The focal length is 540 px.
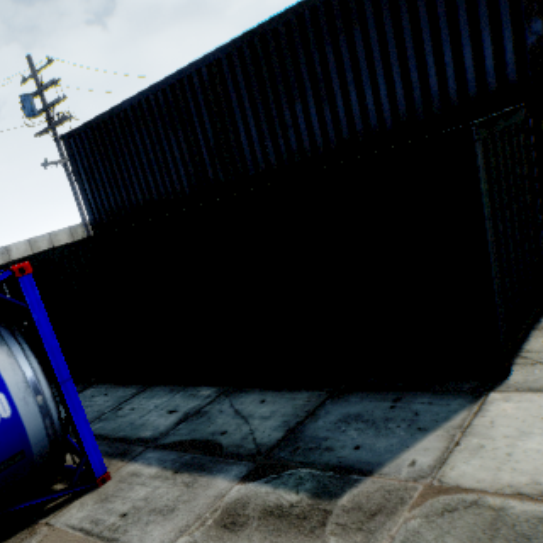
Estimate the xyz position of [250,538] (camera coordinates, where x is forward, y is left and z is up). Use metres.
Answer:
(4.86, 0.20, -2.56)

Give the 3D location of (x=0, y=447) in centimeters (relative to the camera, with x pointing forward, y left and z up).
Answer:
(559, 310, -200)

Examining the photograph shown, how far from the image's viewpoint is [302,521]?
4.97 metres

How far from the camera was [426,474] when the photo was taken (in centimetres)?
537

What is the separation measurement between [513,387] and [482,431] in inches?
42.8

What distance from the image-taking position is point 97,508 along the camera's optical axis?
6.00 metres

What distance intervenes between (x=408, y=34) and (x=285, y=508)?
8779mm

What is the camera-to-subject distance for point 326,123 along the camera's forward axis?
12083 mm

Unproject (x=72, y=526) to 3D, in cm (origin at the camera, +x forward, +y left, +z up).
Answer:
(570, 233, -299)

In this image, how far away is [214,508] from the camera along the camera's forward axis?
5500mm

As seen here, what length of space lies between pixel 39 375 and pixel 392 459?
4.16m

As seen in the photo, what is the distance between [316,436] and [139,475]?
2.34m

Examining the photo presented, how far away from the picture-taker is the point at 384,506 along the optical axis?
4.98 metres

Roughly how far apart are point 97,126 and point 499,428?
43.9 ft

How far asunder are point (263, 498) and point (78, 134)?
44.5 feet

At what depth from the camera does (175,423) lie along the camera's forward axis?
8.07 metres

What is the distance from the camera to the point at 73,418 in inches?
251

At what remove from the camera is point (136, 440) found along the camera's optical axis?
7764 mm
